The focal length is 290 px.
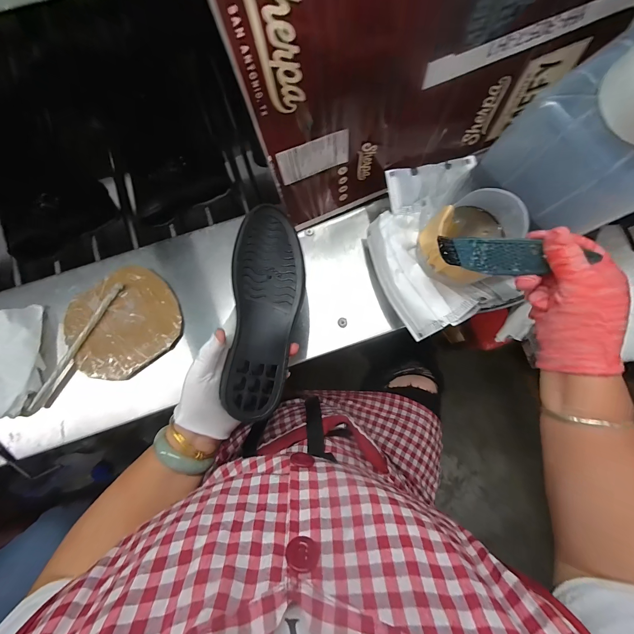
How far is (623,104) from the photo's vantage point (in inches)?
9.25

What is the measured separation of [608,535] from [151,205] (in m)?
0.641

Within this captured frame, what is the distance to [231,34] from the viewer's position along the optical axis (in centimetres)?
20.9

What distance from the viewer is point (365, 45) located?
0.238 metres

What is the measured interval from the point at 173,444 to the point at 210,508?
10.1 centimetres

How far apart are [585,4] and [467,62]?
118mm

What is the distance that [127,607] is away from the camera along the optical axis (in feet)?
0.579

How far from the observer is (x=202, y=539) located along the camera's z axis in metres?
0.211

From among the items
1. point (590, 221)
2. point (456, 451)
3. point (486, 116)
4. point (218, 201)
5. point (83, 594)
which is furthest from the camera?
point (456, 451)

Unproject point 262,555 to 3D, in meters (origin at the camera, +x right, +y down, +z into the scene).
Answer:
(-0.039, 0.170, 0.207)

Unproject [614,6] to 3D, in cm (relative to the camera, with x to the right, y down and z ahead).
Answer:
(29.7, -31.1, 29.0)

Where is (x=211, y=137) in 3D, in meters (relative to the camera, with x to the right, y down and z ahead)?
(-0.173, -0.294, 0.474)

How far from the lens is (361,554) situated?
0.211 m

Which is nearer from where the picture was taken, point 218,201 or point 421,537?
point 421,537

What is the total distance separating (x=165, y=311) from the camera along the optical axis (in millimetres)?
407

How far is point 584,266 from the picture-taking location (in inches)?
9.94

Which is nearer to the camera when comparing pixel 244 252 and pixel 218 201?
pixel 244 252

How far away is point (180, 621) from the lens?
17.2 centimetres

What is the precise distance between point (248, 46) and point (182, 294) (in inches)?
12.34

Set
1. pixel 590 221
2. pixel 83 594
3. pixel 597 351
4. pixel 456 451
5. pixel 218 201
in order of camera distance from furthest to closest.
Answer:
pixel 456 451 → pixel 218 201 → pixel 590 221 → pixel 597 351 → pixel 83 594

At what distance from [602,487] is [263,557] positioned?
0.918 ft

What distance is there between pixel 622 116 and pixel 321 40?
0.830ft

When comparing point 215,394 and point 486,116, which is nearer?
point 215,394
